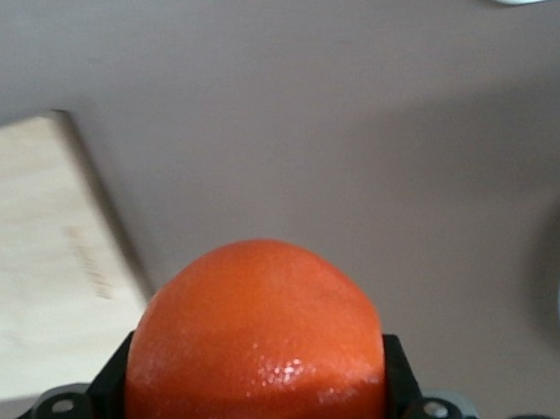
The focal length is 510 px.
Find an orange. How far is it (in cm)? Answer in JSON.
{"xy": [255, 371], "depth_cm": 12.5}
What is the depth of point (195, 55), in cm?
33.4
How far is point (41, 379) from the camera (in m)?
0.450
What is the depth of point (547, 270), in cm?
37.6
